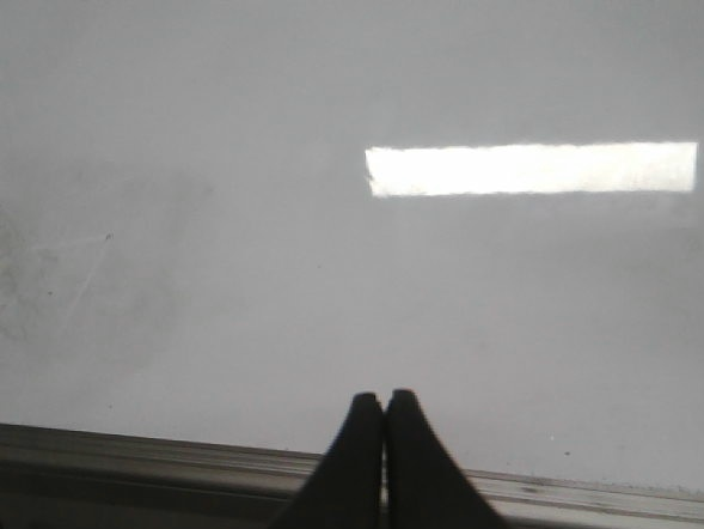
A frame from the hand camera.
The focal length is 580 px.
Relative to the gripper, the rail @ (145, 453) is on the left.
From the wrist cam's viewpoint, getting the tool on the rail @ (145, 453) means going down.
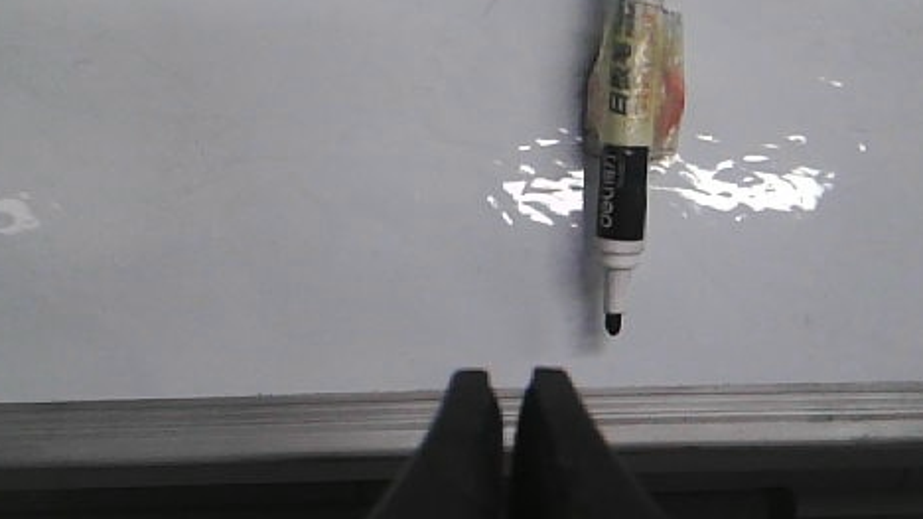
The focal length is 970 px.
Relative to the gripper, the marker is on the right.
